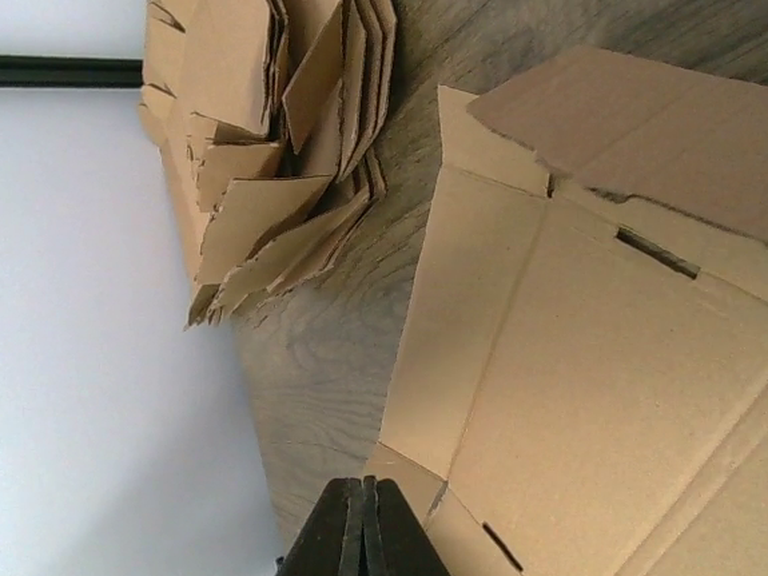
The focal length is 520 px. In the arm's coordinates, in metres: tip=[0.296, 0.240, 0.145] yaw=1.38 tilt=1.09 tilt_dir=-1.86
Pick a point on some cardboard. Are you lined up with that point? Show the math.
Cardboard: pixel (585, 406)
Spot straight below the gripper: (757, 366)
Offset right in the image ≈ -0.052 m
Offset up in the image ≈ -0.040 m
Image right, in the arm's axes = (cos(yaw), sin(yaw)) = (cos(1.38), sin(1.38)) = (0.190, 0.982)
Image up, in the arm's axes = (-sin(yaw), cos(yaw)) = (-0.982, 0.190)
Move = offset right · image right + offset up · image up = -0.052 · (0.190, 0.982) + (-0.040) · (-0.982, 0.190) = (0.029, -0.059) m
Target = tip + move = (0.296, 0.240) + (0.029, -0.059) = (0.325, 0.181) m
Distance to move = √(0.029² + (-0.059)²) = 0.066 m
Lined up (within 0.02 m)? 0.066 ≥ 0.02, so no
